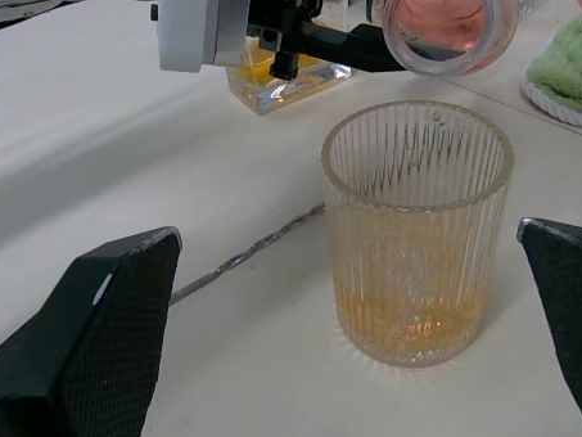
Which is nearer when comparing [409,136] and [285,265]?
[409,136]

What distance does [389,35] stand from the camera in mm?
213

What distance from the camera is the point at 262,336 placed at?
240 millimetres

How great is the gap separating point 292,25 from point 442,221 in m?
0.12

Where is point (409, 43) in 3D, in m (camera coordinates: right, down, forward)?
(0.051, -0.076, 0.215)

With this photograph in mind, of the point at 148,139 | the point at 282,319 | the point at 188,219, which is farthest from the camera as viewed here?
the point at 148,139

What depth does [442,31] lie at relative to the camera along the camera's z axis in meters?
0.21

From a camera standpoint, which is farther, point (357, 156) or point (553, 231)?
point (357, 156)

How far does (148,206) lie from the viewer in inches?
12.54

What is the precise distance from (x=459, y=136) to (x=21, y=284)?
0.24m

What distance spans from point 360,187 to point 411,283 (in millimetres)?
50

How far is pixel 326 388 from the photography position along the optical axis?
0.713ft

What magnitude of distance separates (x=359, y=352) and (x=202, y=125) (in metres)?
0.23

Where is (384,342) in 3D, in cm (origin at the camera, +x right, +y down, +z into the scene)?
(4.1, 5.4, 22.2)

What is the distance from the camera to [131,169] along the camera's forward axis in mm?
350

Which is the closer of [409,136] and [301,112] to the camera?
[409,136]

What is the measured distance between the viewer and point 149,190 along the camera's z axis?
33.0 centimetres

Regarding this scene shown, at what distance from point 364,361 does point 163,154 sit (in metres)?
0.21

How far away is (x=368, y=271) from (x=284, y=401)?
68 millimetres

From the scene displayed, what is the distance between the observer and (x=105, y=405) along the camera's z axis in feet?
0.23

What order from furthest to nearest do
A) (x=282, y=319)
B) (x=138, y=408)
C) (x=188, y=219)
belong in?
(x=188, y=219) → (x=282, y=319) → (x=138, y=408)

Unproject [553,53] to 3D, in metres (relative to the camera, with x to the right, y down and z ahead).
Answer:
(0.202, -0.128, 0.379)

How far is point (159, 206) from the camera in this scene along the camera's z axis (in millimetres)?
317
